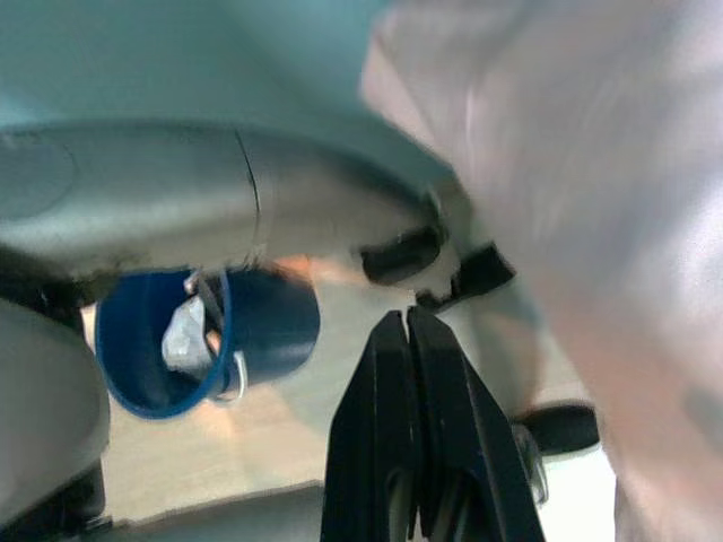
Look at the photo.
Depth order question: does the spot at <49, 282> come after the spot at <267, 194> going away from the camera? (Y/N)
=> N
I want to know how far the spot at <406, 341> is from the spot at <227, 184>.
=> Close to 21.4 cm.
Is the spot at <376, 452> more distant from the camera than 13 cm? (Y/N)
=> N
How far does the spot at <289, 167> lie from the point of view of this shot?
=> Looks like 29.9 cm.
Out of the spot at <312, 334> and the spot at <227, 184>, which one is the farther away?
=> Looks like the spot at <312, 334>.
